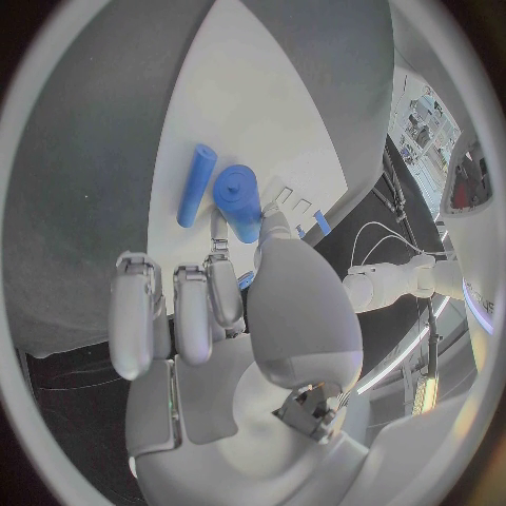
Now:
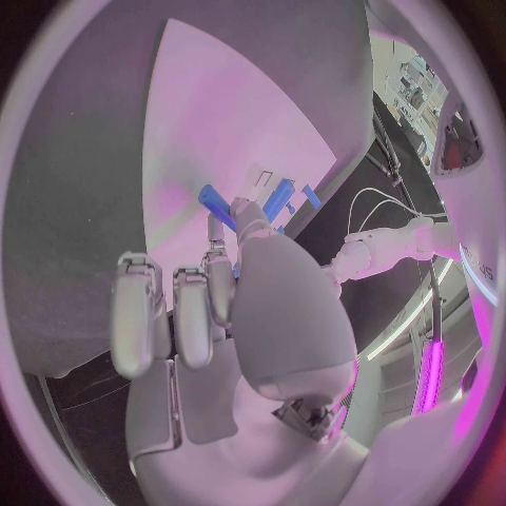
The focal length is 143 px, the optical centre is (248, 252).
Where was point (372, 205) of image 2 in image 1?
[376, 239]
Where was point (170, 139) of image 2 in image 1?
[194, 121]
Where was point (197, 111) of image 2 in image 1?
[230, 98]
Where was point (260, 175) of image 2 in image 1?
[281, 190]
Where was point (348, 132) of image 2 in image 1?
[362, 162]
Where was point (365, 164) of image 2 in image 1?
[371, 198]
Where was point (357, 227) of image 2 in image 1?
[360, 260]
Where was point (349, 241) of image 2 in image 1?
[352, 274]
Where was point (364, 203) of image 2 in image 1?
[368, 237]
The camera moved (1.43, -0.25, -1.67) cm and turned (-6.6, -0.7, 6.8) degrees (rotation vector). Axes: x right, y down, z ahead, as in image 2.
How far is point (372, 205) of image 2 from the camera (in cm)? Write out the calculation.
Same point in image 1: (376, 239)
Lens distortion: too large to triangulate
Estimated depth ≈ 53.5 cm
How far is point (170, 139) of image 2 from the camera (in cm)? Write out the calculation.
Same point in image 1: (194, 121)
Lens distortion: too large to triangulate
Estimated depth ≈ 7.3 cm
